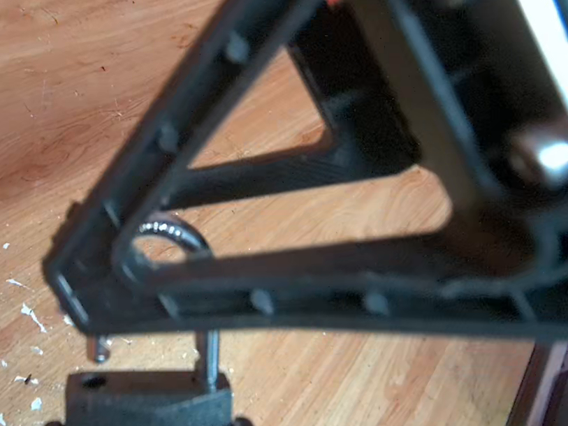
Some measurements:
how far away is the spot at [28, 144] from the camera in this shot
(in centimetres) 33.7 centimetres
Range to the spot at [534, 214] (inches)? 2.5 inches
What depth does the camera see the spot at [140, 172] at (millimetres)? 67 millimetres
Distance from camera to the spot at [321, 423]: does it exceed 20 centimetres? yes
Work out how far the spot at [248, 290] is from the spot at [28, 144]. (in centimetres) 33.7 centimetres
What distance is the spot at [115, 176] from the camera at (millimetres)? 65 millimetres
